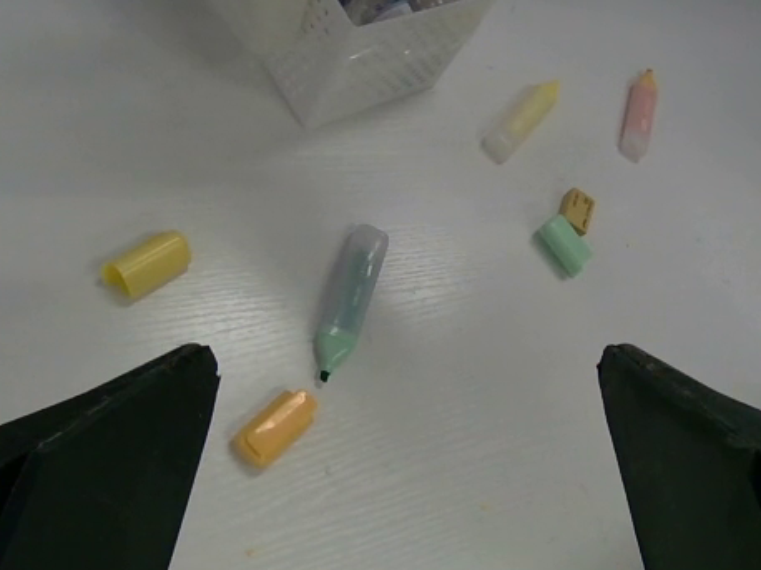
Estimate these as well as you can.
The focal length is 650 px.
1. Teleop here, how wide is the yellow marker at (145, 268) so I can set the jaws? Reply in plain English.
Looks like 0.9 inches.
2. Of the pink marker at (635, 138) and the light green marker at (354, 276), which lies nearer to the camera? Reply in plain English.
The light green marker is the nearer one.
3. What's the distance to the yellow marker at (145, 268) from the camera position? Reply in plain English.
I'd estimate 13.3 inches.
